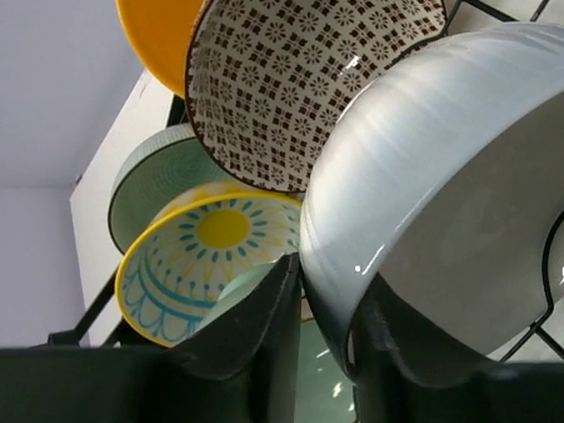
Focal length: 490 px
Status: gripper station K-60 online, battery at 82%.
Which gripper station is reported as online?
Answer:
Station K-60
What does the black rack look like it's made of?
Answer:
It looks like it's made of metal wire.
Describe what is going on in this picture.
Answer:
A dark gripper is at the edge of a shiny white bowl, with several colorful and patterned bowls and a black wire rack around it.
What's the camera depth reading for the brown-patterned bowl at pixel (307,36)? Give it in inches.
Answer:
9.0in
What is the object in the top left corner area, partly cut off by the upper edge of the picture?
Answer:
It looks like an orange bowl.
